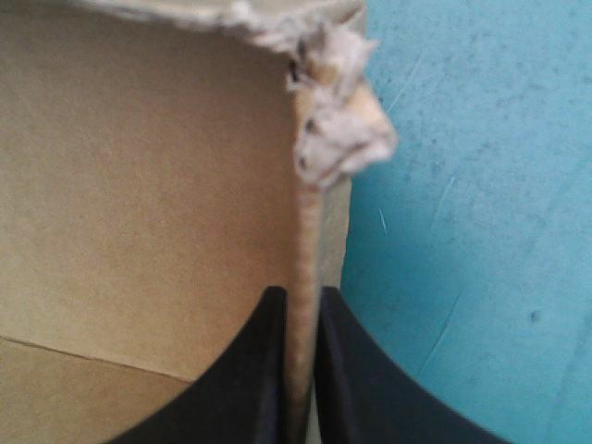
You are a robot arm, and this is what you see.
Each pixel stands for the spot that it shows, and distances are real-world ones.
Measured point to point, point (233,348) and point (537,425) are 17.7 cm apart.
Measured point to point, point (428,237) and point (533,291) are 4.9 cm apart.
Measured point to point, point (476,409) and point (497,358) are 2.5 cm apart.
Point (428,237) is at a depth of 21.0 cm.
